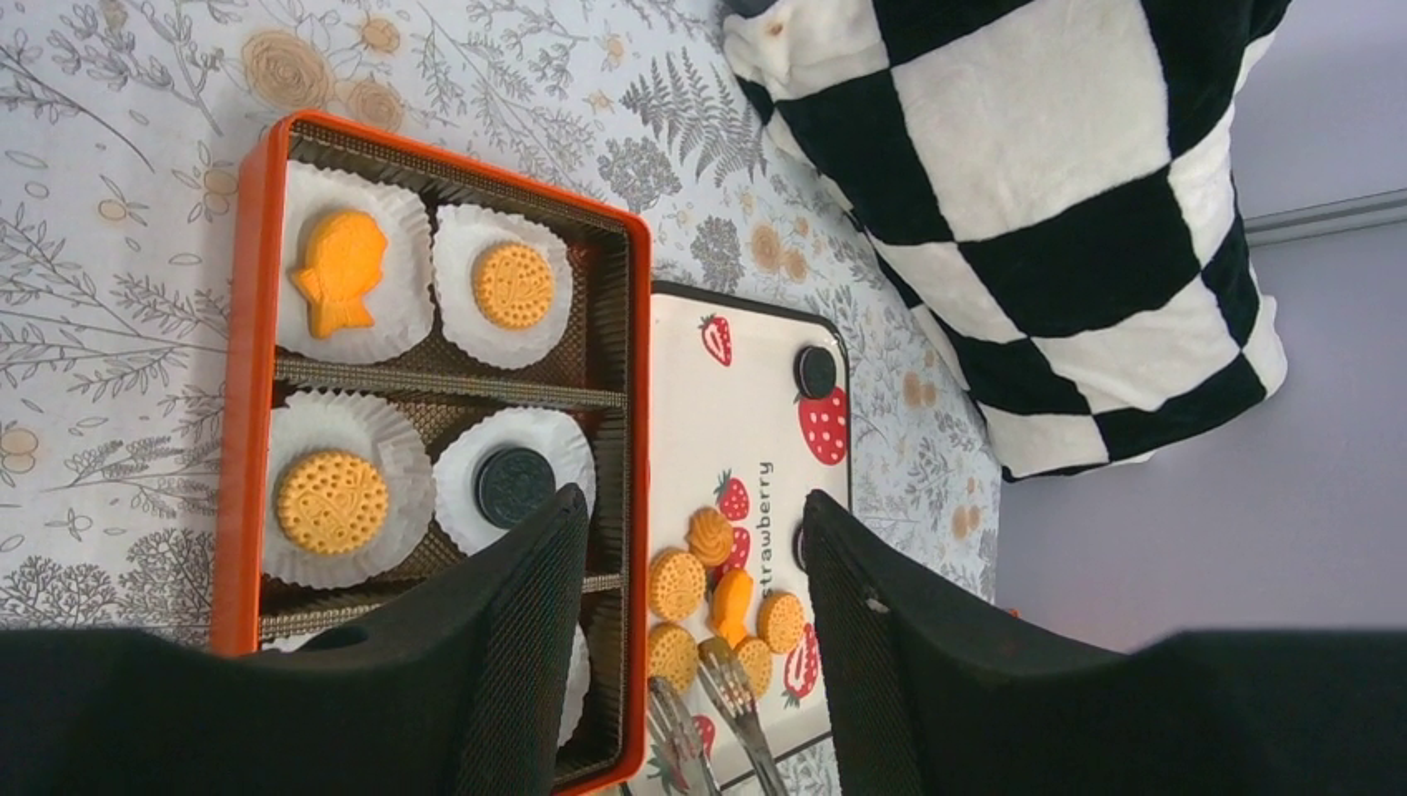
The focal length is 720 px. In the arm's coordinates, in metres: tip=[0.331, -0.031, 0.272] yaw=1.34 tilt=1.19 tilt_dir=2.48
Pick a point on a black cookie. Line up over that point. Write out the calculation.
Black cookie: at (515, 481)
Spot straight below the gripper: (303, 494)
Offset right in the picture ≈ 0.105 m
Offset up in the picture ≈ 0.007 m
Picture right, in the arm's axes = (cos(yaw), sin(yaw)) = (cos(1.34), sin(1.34)) = (0.229, 0.973)
Picture up, in the arm's axes = (-sin(yaw), cos(yaw)) = (-0.973, 0.229)
Move = offset right × picture right + offset up × picture up = 0.105 × (0.229, 0.973) + 0.007 × (-0.973, 0.229) = (0.017, 0.104) m
New position = tip + move = (0.331, -0.031) + (0.017, 0.104) = (0.348, 0.073) m
Distance to move = √(0.017² + 0.104²) = 0.105 m
Lined up already (within 0.02 m)? 0.105 ≥ 0.02, so no
